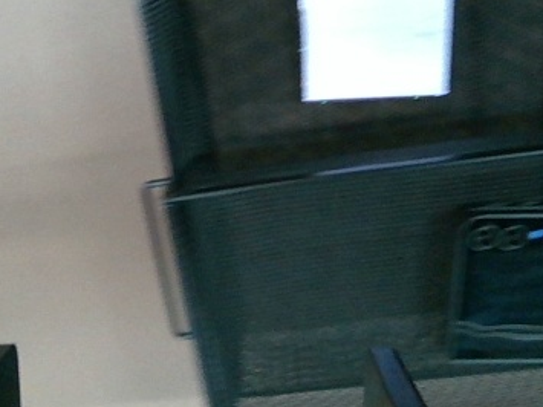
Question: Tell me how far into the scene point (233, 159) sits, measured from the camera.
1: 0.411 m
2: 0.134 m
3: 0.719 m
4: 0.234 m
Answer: 1

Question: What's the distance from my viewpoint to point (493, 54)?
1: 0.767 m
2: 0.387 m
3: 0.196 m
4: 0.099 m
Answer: 2

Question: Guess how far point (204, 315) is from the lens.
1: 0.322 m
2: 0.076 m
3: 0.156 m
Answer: 1

